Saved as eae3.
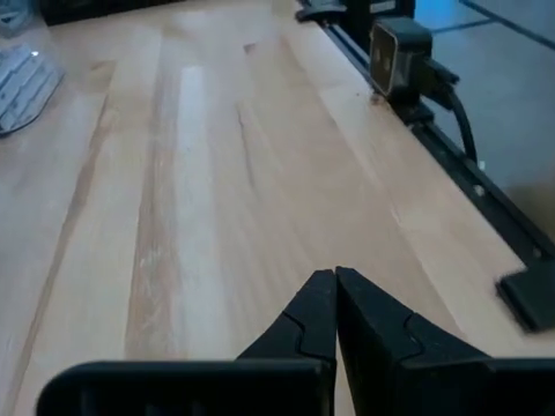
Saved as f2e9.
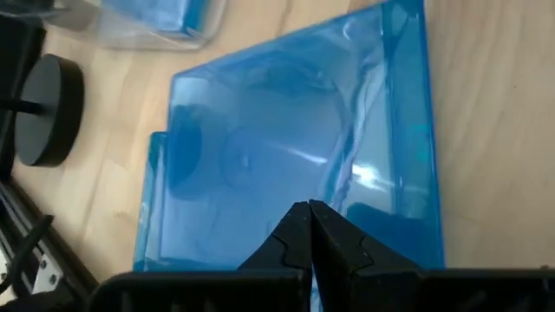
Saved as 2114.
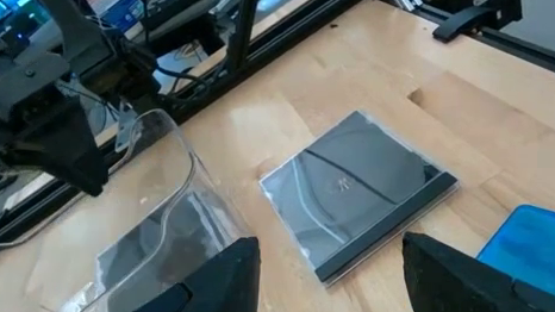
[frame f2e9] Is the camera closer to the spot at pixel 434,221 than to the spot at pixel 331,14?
yes

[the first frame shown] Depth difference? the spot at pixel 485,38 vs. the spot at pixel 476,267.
Close to 224.4 centimeters.

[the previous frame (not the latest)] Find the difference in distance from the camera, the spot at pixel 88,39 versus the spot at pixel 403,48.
21.9 centimeters.

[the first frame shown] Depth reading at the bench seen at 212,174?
Somewhere near 25.7 centimeters.

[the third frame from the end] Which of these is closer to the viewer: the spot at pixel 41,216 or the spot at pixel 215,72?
The nearer one is the spot at pixel 41,216.

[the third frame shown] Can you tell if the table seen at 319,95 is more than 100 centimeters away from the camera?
no

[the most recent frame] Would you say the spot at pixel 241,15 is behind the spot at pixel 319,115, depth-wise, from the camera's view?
yes

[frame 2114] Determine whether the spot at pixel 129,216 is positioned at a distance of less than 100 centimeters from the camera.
yes

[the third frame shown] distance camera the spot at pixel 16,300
Around 48.4 centimeters.

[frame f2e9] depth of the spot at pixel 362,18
Maybe 15.3 centimeters.

